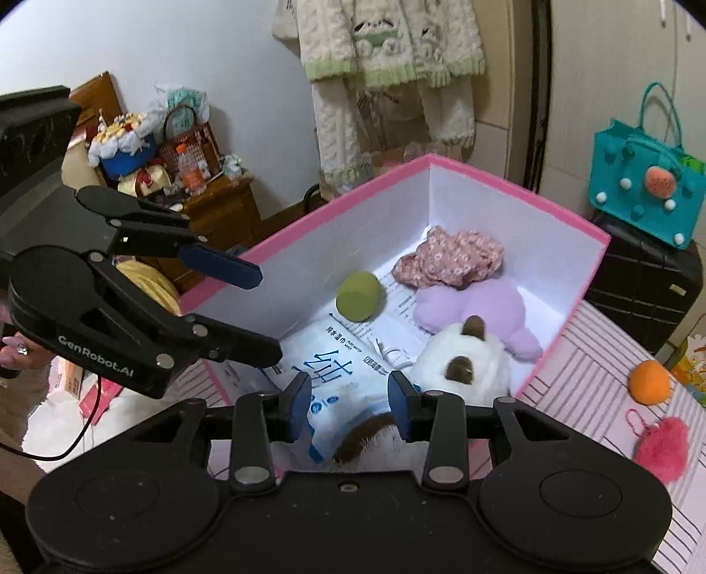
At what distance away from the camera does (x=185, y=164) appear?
2.875 ft

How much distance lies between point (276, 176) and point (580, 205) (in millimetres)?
1243

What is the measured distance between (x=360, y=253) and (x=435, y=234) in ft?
0.263

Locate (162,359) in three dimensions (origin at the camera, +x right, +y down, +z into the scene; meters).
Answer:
(-0.068, 0.019, 0.107)

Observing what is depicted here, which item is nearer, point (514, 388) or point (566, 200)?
point (514, 388)

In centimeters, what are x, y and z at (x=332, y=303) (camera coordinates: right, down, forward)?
(-1.5, -0.4, 33.5)

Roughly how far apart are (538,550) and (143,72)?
4.551 feet

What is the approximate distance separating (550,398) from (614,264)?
2.011 ft

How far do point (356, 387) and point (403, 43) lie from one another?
33.75 inches

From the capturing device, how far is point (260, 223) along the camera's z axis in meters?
1.083

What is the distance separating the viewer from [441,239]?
0.281 meters

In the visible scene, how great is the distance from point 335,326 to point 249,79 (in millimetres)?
1272

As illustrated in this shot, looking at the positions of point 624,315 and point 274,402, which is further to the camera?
point 624,315

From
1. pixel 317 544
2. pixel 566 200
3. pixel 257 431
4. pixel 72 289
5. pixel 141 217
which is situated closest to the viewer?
pixel 317 544

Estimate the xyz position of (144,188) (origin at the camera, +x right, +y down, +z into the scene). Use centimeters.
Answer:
(-66.5, -38.7, 87.9)

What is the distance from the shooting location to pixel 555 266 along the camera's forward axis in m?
0.262

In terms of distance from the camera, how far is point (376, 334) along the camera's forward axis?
0.306m

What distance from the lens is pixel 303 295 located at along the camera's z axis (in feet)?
0.994

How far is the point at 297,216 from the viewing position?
1.590 metres

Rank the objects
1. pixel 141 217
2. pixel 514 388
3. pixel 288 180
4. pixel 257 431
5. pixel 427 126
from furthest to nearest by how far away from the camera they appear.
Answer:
pixel 288 180 → pixel 427 126 → pixel 514 388 → pixel 141 217 → pixel 257 431

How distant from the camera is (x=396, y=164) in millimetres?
1041

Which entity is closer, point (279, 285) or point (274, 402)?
point (274, 402)

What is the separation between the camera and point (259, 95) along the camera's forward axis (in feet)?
3.674
